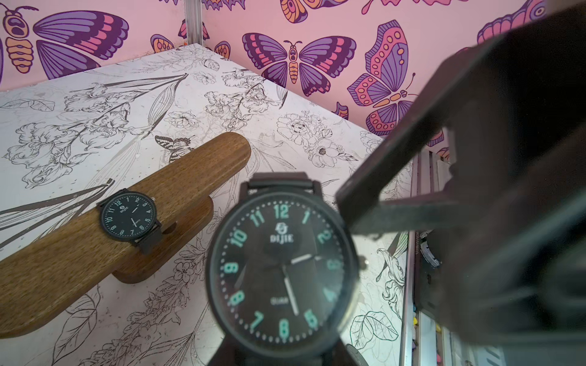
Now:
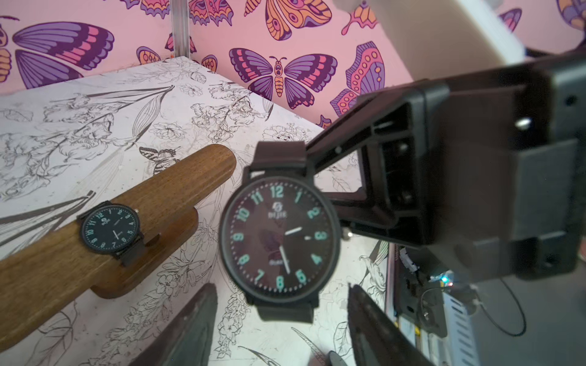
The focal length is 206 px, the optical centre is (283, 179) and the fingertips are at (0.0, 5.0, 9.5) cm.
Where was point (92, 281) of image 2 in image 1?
[112, 267]
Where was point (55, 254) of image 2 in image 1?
[77, 240]
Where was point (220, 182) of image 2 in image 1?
[235, 171]
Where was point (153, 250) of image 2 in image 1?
[170, 238]
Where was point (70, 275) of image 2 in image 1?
[92, 261]
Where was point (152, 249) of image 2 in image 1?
[169, 237]
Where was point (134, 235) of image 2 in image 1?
[152, 223]
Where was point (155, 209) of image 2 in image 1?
[171, 197]
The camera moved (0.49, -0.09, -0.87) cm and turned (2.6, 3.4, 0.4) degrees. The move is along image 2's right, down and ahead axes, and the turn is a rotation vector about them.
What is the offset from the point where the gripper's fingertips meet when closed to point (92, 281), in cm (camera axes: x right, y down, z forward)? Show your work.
Same point in image 1: (112, 267)
Lens distortion: small
Without the rotation = (112, 267) rotated by (-2.6, -3.4, -0.4) degrees = (87, 285)
Disparity in x = 87 − 92 = -5 px, too small to triangulate
Depth by eye ≈ 16.5 cm
Right of the camera ≈ -15.3 cm
Down from the camera ≈ 7.7 cm
Offset = (right, down, depth) − fingertips = (-15.3, 7.7, 16.5) − (0.0, 5.0, 9.5) = (-15.3, 2.7, 7.0) cm
Would closing now pinch that exact spot? no
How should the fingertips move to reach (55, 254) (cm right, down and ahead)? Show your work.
Same point in image 1: (77, 240)
Lens distortion: small
Without the rotation = (77, 240) rotated by (-2.6, -3.4, -0.4) degrees = (48, 256)
Disparity in x = 48 − 55 = -7 px, too small to triangulate
Depth by eye ≈ 15.7 cm
Right of the camera ≈ -17.4 cm
Down from the camera ≈ 5.4 cm
Offset = (right, down, depth) − fingertips = (-17.4, 5.4, 15.7) − (0.0, 5.0, 9.5) = (-17.4, 0.4, 6.2) cm
Would closing now pinch that exact spot? no
